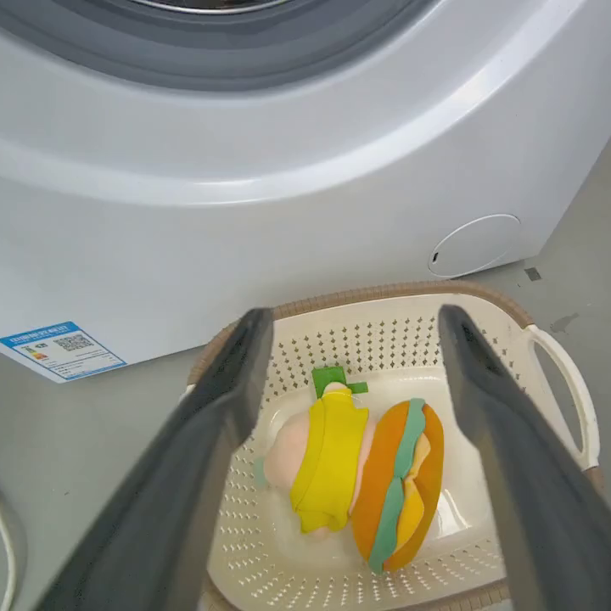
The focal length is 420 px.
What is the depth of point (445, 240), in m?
0.448
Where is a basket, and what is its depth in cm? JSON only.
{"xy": [364, 329], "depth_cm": 41.3}
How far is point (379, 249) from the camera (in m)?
0.426
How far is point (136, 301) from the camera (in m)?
0.381
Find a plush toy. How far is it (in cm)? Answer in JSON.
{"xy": [356, 465], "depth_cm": 36.5}
